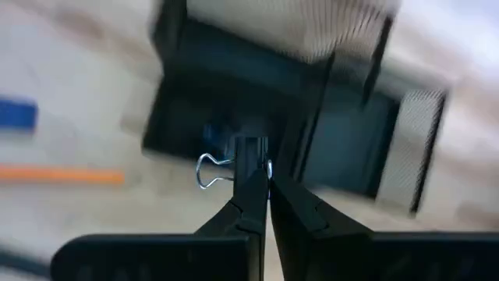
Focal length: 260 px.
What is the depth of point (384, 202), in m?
0.247
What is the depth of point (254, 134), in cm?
21.3
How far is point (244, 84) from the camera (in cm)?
20.8
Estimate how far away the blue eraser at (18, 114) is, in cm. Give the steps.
Physical size ≈ 2.0 cm
Edge pixels: (18, 129), (19, 99)
Size in pixels = √((19 − 18)² + (129 − 99)²) = 30 px
Distance = focal length × physical size ÷ size in pixels = 260 × 2.0 ÷ 30 = 17.3 cm
